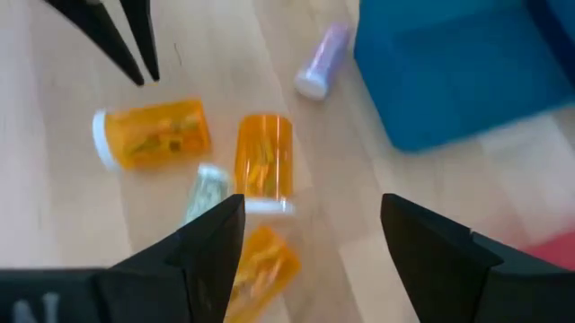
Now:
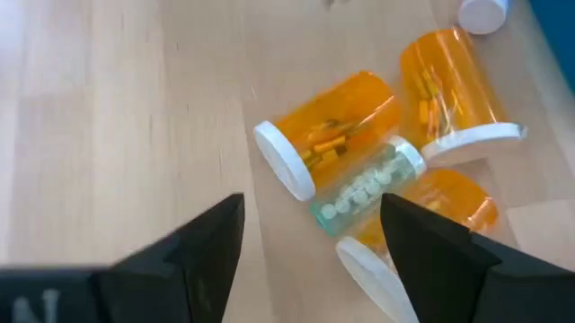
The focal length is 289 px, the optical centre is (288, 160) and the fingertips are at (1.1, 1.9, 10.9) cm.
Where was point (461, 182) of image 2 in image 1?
[268, 239]
